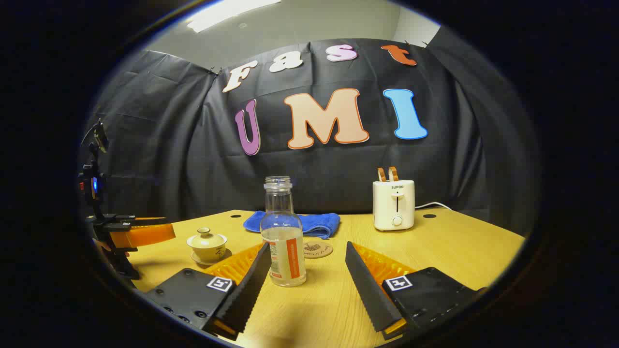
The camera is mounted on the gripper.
What's the depth of the spot at (225, 126) in this frame?
83.9 cm.
How far is the spot at (367, 101) beyond the spot at (311, 262) as seen from the camera?
32.0 cm.
Determine whether the spot at (438, 212) is located at a distance greater than 110 cm from the camera.
No.
How far away does the spot at (382, 96) sit from the point where this was shot?
57.1 cm.
what is distance of the spot at (208, 221) to the camera
58.1 cm.
How far does the camera sit from the spot at (420, 87)?
49.4 cm.
